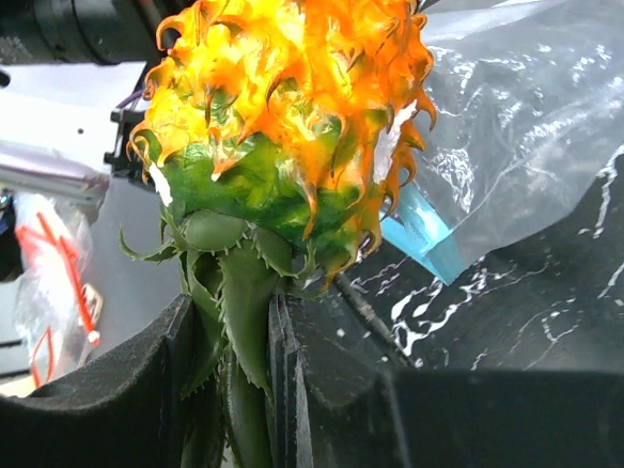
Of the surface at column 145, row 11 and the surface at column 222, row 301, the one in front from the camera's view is the surface at column 222, row 301.
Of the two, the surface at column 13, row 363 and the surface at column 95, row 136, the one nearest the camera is the surface at column 95, row 136.
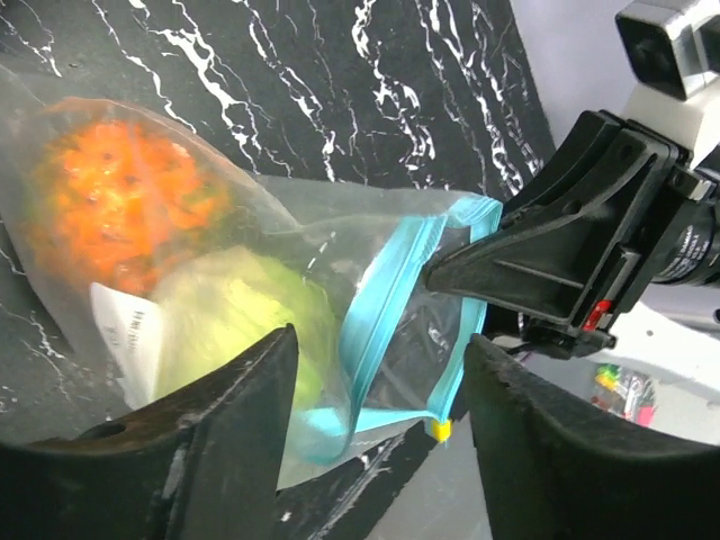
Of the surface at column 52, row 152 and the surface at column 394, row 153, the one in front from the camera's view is the surface at column 52, row 152.
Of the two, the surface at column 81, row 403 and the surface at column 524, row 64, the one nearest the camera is the surface at column 81, row 403.
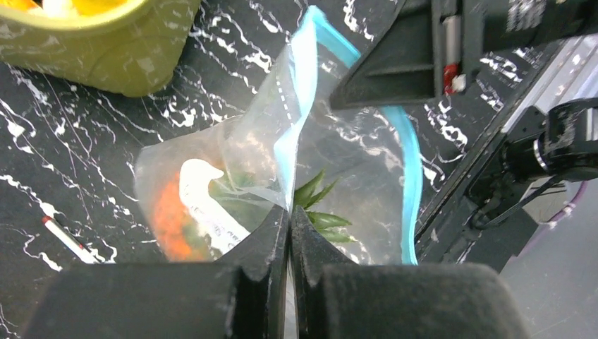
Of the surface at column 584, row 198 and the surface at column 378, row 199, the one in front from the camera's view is the surface at column 378, row 199.
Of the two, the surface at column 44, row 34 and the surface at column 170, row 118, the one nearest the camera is the surface at column 44, row 34.
